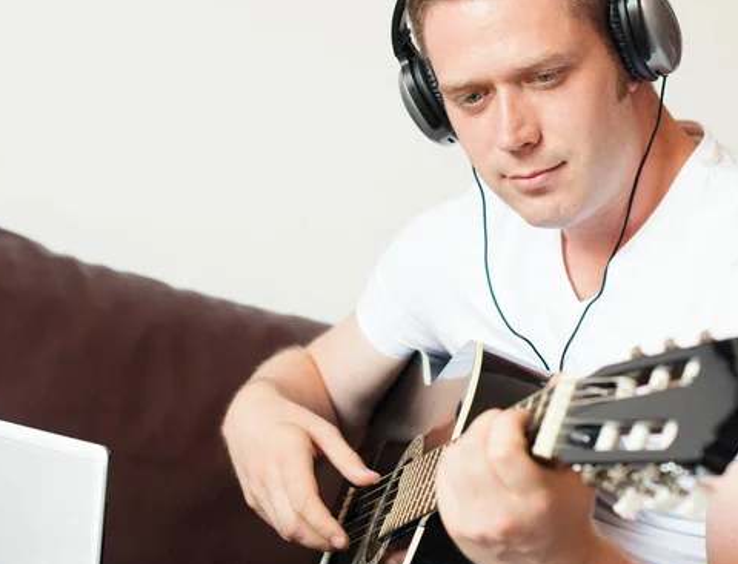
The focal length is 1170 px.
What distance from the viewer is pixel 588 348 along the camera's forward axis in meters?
1.26

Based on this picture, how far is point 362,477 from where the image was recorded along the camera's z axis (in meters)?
1.31

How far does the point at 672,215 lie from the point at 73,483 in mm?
656

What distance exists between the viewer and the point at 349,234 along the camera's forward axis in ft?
6.27

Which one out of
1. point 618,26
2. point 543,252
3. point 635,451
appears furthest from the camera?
point 543,252

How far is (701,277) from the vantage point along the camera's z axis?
3.76 ft

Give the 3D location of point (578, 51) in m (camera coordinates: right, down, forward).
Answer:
(0.21, -0.23, 1.14)

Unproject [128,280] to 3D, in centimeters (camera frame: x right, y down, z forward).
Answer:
(-33, 0, 163)

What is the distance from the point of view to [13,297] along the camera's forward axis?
156 cm

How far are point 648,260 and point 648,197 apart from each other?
73 millimetres

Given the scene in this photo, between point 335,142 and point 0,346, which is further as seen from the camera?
point 335,142

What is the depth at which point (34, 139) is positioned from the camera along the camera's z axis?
181 centimetres

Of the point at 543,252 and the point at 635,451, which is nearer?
the point at 635,451

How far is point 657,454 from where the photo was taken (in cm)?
65

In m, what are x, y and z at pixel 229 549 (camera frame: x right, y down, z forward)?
(-0.19, 0.36, 1.58)

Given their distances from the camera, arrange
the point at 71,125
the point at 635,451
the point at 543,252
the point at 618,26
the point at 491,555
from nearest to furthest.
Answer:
the point at 635,451, the point at 491,555, the point at 618,26, the point at 543,252, the point at 71,125

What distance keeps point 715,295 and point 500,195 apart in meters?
0.24

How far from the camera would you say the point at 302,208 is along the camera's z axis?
189cm

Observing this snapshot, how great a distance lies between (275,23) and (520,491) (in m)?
1.22

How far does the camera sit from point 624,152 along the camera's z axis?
119 centimetres

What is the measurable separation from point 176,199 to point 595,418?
1250 mm

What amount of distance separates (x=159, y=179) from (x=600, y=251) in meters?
0.82

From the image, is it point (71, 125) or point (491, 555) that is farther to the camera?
point (71, 125)
